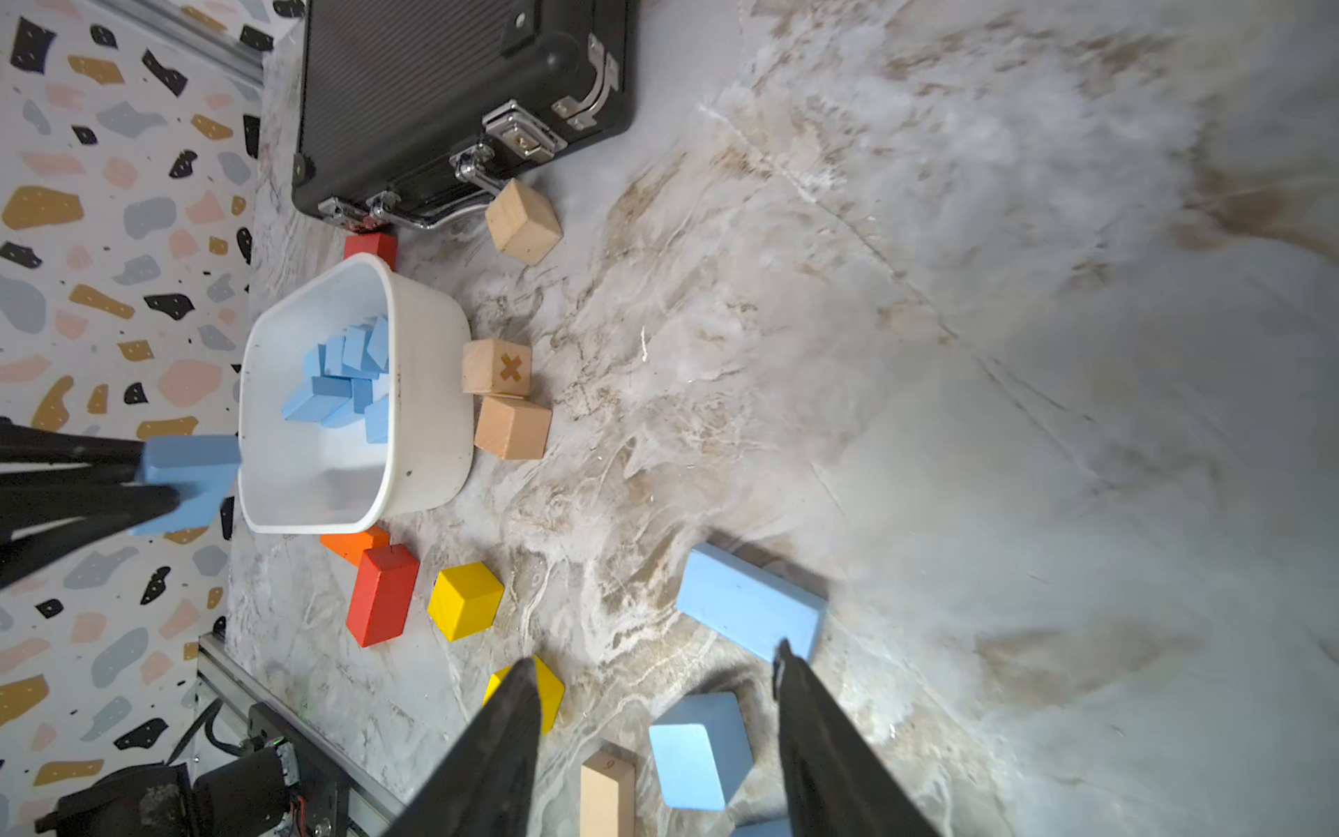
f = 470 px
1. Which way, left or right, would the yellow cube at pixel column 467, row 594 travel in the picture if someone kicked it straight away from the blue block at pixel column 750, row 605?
left
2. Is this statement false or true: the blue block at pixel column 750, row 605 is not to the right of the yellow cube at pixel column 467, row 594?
false
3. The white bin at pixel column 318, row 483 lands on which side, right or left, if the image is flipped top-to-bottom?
left
